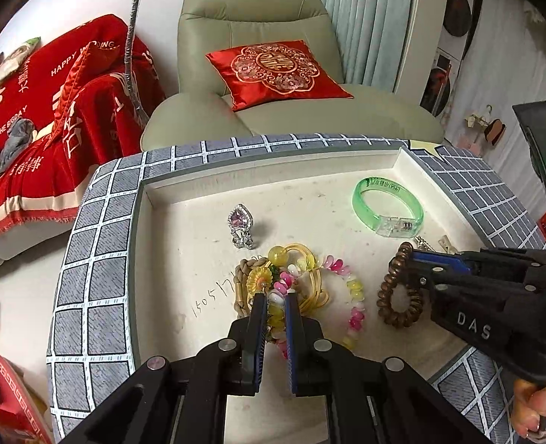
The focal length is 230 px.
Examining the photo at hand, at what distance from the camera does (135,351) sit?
0.090m

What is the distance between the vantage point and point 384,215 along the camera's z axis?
0.678 ft

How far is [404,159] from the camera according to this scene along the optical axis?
24.5 cm

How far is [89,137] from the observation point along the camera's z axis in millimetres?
478

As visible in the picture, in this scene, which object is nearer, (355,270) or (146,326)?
(146,326)

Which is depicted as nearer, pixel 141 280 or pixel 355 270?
pixel 141 280

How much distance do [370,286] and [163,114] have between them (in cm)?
59.0

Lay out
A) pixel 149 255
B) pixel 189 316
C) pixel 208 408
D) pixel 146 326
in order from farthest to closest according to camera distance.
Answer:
pixel 149 255 → pixel 189 316 → pixel 146 326 → pixel 208 408

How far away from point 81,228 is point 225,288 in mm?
172

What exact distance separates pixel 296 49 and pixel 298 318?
97.1 cm

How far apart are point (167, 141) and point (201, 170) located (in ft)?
1.006

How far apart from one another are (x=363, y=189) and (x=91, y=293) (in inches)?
10.46

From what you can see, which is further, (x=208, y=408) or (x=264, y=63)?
(x=264, y=63)

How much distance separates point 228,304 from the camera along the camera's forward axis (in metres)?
0.143

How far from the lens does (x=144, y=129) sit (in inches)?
22.37

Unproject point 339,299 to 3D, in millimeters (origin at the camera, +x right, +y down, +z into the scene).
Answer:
(46, 53, 148)

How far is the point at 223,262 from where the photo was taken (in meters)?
0.164

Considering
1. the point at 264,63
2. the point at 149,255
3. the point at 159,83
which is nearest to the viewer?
the point at 149,255

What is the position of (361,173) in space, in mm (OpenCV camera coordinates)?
(102, -58, 250)

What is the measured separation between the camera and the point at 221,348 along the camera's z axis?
71 millimetres

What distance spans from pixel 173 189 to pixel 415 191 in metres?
0.262

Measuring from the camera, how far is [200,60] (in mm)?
742

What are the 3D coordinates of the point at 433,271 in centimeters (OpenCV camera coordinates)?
(9.7, 2.8, 11.3)
